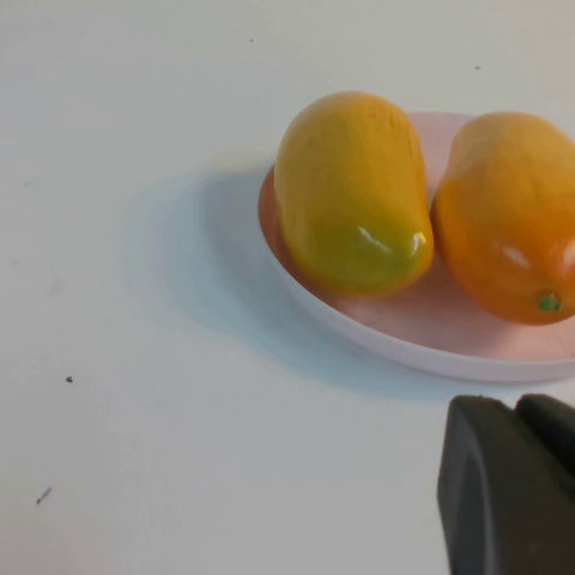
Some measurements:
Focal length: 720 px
Question: Toward the mango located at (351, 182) in the image: is the pink plate located at (428, 328) moved up or down?
Answer: up

Question: Is the mango narrow enough relative to a 3 cm gripper opening? (Y/N)
Answer: N

Question: Without touching the camera, which way should the pink plate located at (428, 328) be moved sideways so that it's centred horizontally in the frame?
Answer: left

